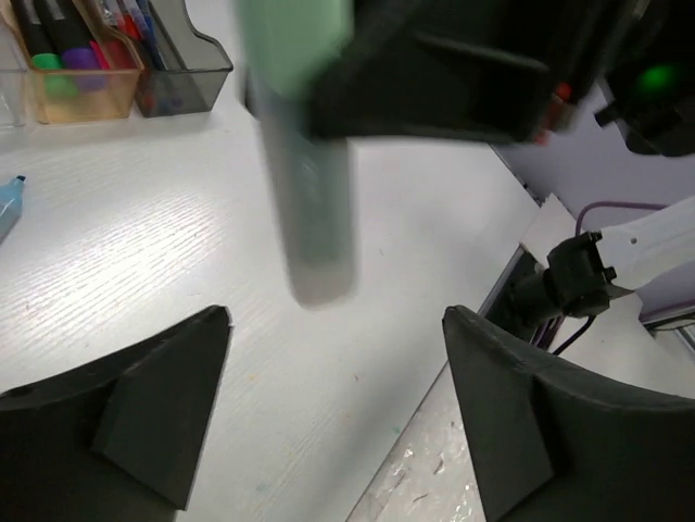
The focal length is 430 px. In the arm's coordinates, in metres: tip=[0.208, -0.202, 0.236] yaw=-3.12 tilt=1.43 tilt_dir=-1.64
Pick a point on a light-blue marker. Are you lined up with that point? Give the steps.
Light-blue marker: pixel (11, 193)
Going straight down, the gripper lands at: (191, 417)
Error right in the image ≈ -0.156 m
Error up in the image ≈ 0.140 m
Image right, in the arm's axes = (cos(yaw), sin(yaw)) = (cos(-3.12), sin(-3.12)) = (-1.000, -0.022)
Image up, in the arm's axes = (-sin(yaw), cos(yaw)) = (0.022, -1.000)
Move = error right × image right + error up × image up = -0.156 × (-1.000, -0.022) + 0.140 × (0.022, -1.000) = (0.159, -0.137) m
New position = tip + move = (0.208, -0.202) + (0.159, -0.137) = (0.367, -0.339) m
Distance to move = √(0.159² + (-0.137)²) = 0.210 m
Lined up (within 0.02 m)? 0.210 ≥ 0.02, so no
